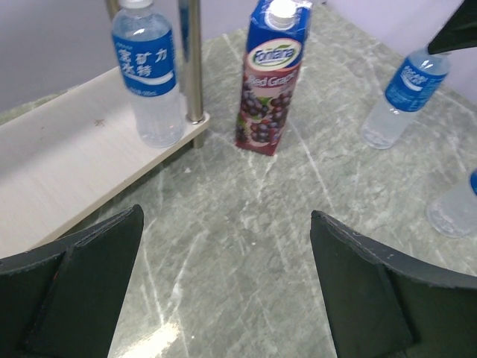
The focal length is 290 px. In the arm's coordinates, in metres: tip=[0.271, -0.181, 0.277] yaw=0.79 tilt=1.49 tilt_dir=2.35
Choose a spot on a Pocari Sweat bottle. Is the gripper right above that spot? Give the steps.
Pocari Sweat bottle: at (143, 41)
Going straight down, the gripper lands at: (216, 313)
Error right in the image ≈ -0.086 m
Error up in the image ≈ 0.201 m
Image right, in the arm's axes = (cos(yaw), sin(yaw)) = (cos(0.79), sin(0.79)) = (0.704, 0.710)
Image up, in the arm's axes = (-sin(yaw), cos(yaw)) = (-0.710, 0.704)
Move = error right * image right + error up * image up = -0.086 * (0.704, 0.710) + 0.201 * (-0.710, 0.704) = (-0.203, 0.080) m
Target = tip + move = (0.271, -0.181) + (-0.203, 0.080) = (0.068, -0.101) m
Distance to move = sqrt((-0.203)^2 + 0.080^2) = 0.218 m
Lined up (within 0.02 m)? 0.218 >= 0.02, so no
